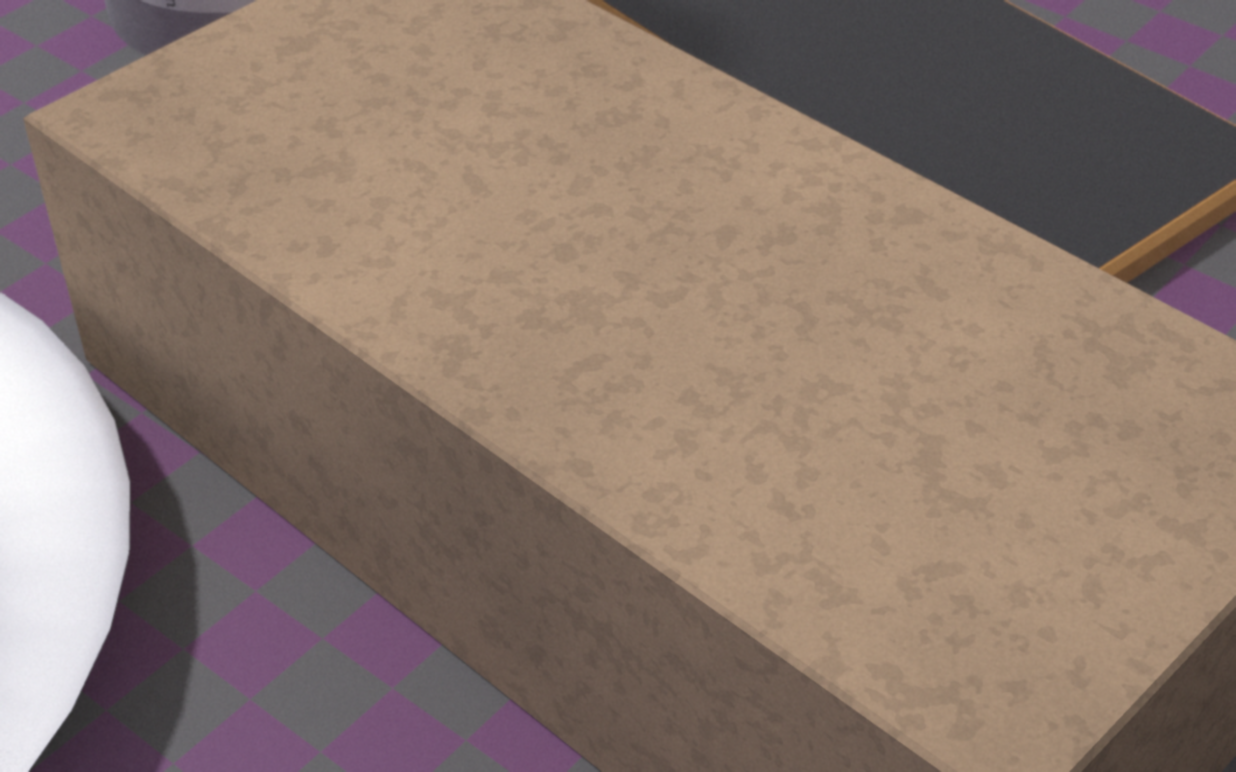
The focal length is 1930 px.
The distance from the camera to point (598, 729) is 28.5 centimetres.
Relative to the camera, point (358, 685) sits at a depth of 30.5 centimetres.
Straight-line distance, point (623, 289) to point (598, 729): 6.5 centimetres.
The camera sees point (454, 682) at a depth of 30.5 centimetres.
Going straight from point (264, 269) to point (358, 685) covers 6.7 centimetres.
The z-distance from the camera to point (1013, 471) is 26.1 centimetres.
